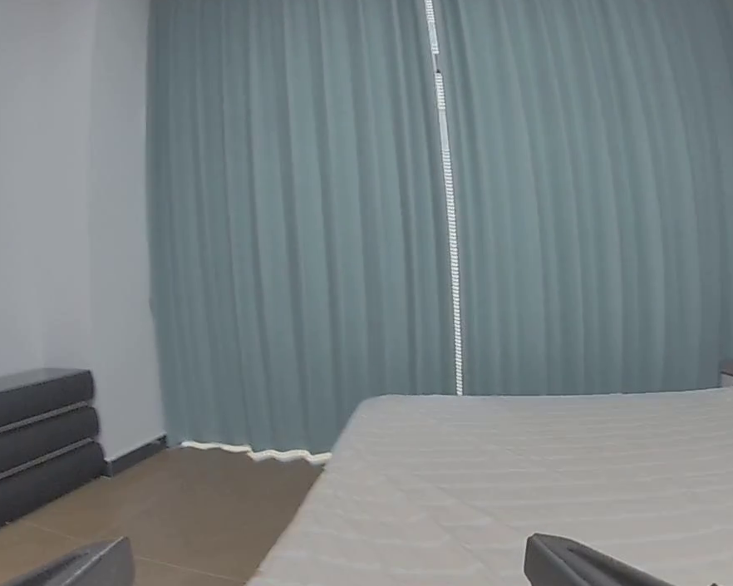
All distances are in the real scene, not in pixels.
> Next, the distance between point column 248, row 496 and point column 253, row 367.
0.68 meters
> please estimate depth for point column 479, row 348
1.96 meters
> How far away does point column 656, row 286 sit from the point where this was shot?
1.82 meters
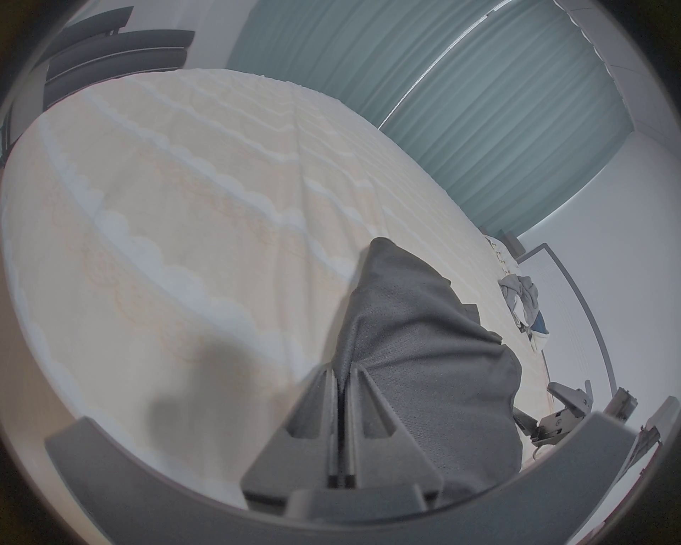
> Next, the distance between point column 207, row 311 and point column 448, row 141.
1.76 meters
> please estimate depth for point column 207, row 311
0.07 meters
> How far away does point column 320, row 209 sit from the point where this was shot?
0.15 meters
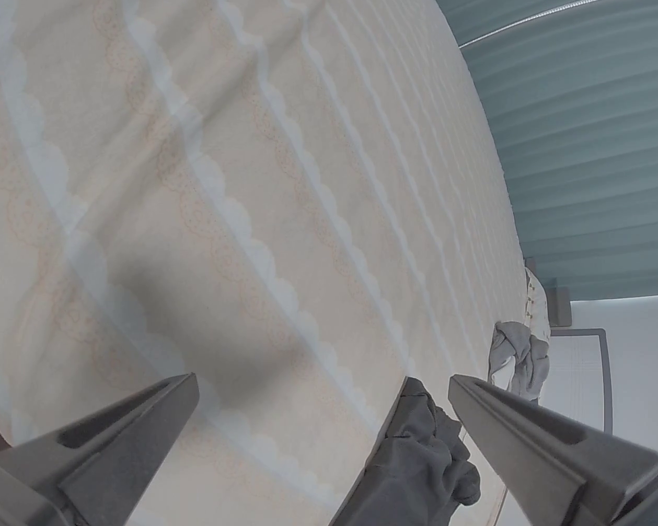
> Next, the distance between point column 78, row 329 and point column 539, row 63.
1.74 meters
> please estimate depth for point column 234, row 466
0.13 meters
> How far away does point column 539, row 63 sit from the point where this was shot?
0.93 meters
